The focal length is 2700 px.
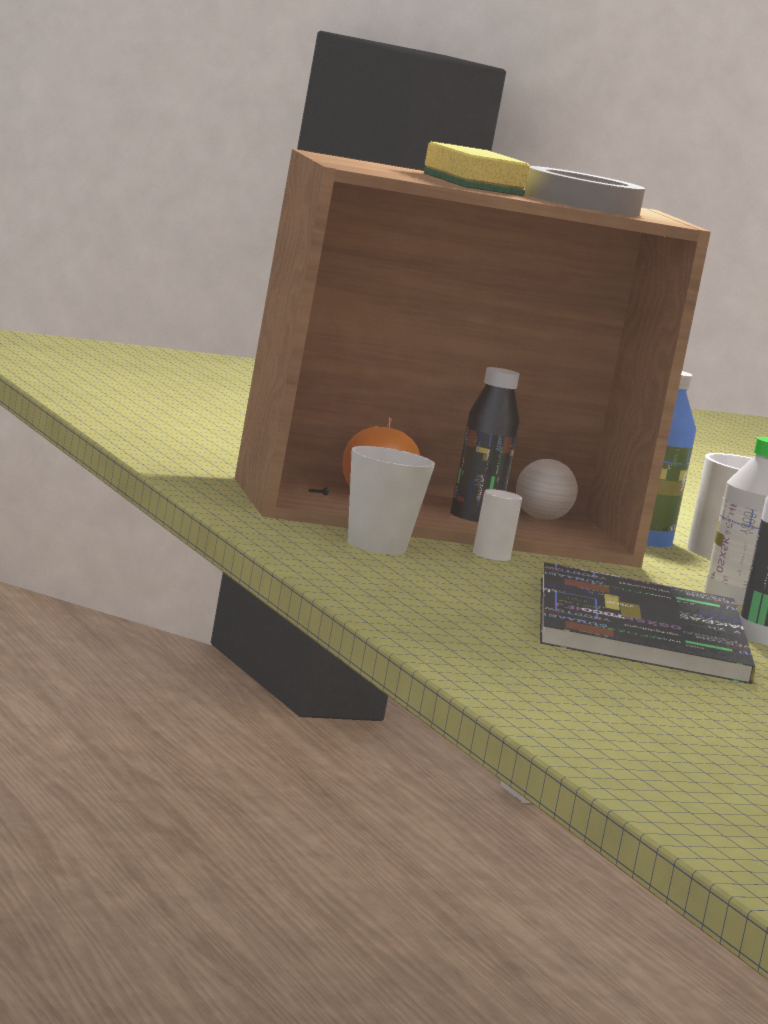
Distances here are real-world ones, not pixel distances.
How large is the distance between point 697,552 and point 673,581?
0.152 m

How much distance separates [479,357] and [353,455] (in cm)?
27.3

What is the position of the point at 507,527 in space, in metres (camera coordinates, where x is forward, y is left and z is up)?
(2.329, -0.106, -0.013)

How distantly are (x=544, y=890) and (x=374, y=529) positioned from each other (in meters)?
2.130

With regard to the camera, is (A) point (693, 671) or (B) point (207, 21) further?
(B) point (207, 21)

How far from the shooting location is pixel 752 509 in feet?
7.620

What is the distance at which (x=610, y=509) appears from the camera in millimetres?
2492

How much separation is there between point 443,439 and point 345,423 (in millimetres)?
95

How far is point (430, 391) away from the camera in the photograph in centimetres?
250.1

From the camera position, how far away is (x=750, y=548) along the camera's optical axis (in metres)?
2.328

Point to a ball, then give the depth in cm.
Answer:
(547, 489), 247.1 cm

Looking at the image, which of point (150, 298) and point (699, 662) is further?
point (150, 298)

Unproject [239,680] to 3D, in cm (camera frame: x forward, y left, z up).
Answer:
(520.4, 27.8, -32.4)

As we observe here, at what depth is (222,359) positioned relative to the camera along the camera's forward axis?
3185mm

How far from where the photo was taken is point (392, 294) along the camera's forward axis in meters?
2.472

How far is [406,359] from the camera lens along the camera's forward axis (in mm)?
2489

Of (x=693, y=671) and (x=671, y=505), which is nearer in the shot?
(x=693, y=671)

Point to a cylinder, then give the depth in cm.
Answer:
(497, 525), 232.6 cm

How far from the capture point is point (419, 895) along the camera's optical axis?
416.8 centimetres
